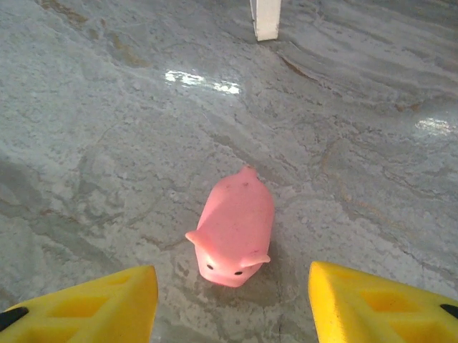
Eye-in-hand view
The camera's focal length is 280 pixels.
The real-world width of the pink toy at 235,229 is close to 1.6 inches.
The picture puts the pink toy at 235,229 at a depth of 4.2 inches.
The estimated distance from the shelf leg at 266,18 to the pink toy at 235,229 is 4.1 inches.
